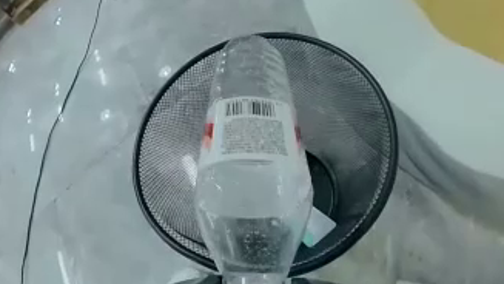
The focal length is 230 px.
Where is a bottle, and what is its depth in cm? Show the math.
Pixel: (255, 182)
Opposite edges: (196, 186), (310, 186)
Size in the image = 310 - 196 = 114 px
Physical size ≈ 5.9 cm
Distance = focal length · physical size / size in the image = 230 · 5.9 / 114 = 11.9 cm
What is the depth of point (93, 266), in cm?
46.6
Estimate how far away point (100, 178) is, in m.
0.54
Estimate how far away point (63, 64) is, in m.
0.80
